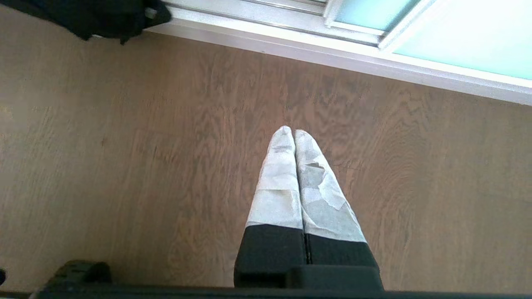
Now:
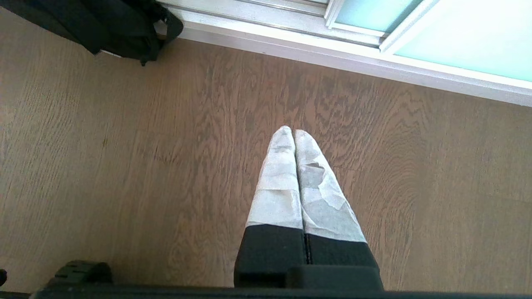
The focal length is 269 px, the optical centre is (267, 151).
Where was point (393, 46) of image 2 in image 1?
[392, 44]
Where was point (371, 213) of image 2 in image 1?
[371, 212]
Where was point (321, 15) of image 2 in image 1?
[320, 14]
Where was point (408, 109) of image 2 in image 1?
[408, 107]
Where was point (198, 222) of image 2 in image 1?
[198, 221]
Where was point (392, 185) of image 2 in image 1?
[392, 184]
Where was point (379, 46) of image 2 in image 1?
[378, 45]
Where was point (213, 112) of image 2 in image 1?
[212, 111]
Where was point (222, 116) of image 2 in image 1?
[221, 115]
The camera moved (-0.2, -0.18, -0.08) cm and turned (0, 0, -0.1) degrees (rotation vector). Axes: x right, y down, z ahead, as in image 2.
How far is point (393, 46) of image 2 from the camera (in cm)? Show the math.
Match in image 1: (392, 44)
Lens distortion: small
Corrected for the turn = (392, 44) rotated by (0, 0, 0.1) degrees = (392, 44)
Shift in y = 44 - 46 = -2 px, too small to triangulate
Depth by eye ≈ 46.1 cm
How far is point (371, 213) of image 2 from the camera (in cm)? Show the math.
Match in image 1: (371, 212)
Lens distortion: small
Corrected for the turn = (371, 212) rotated by (0, 0, 0.1) degrees = (371, 212)
Shift in y = 212 - 213 = -1 px, too small to triangulate
Depth by eye ≈ 57.1 cm
